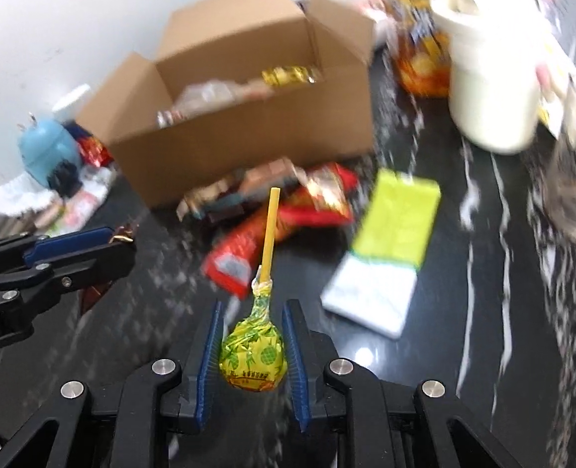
Input: Which lies at the greater depth: the yellow-wrapped lollipop at (254, 353) or the surface at (397, 409)?
Output: The yellow-wrapped lollipop at (254, 353)
Input: How far is it from the surface at (397, 409) over to the yellow-wrapped lollipop at (254, 353)? (Unit: m)
Output: Around 0.052 meters
Input: I want to know how far the surface at (218, 211) is from the camera. (Unit: m)
Output: Around 0.225 meters
Input: How far is the surface at (424, 218) from me, looking through this camera? (Unit: m)
Output: Around 0.209 meters
Input: In this picture, how far from the camera is the surface at (365, 154)? (Unit: m)
Output: Around 0.272 meters
Input: Where along the depth axis is the surface at (244, 42), counting from the camera? (Unit: m)
Output: Around 0.375 meters
